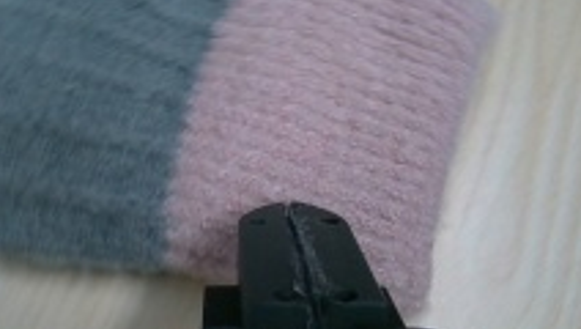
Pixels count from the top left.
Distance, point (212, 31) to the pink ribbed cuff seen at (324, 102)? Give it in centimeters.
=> 3.1 cm
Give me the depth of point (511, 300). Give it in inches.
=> 5.2 in
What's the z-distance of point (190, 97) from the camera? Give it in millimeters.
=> 132 mm
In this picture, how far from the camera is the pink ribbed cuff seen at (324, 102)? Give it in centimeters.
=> 13.9 cm
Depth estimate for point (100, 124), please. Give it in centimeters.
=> 12.2 cm
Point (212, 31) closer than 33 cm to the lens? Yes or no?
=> yes
